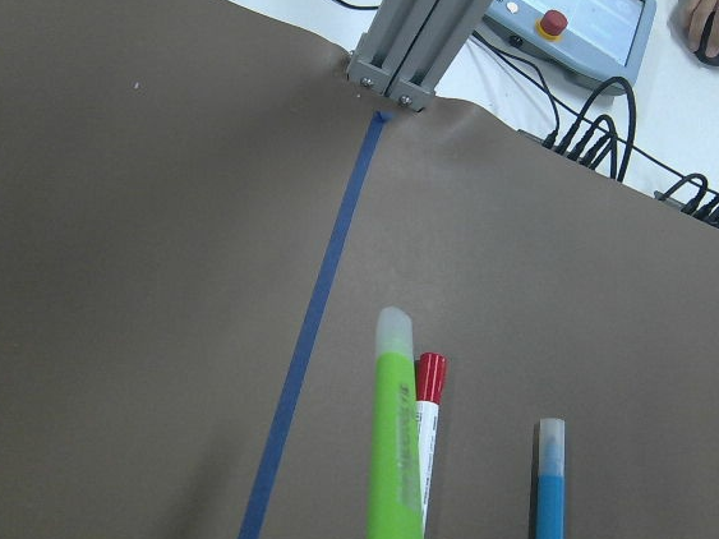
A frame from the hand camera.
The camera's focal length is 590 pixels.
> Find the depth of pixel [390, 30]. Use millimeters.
409mm
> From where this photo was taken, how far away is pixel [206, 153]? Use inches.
15.3in
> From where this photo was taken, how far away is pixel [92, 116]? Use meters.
0.373m
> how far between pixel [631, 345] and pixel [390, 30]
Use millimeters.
288mm
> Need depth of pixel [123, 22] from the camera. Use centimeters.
41.1cm
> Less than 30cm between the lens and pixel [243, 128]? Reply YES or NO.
NO
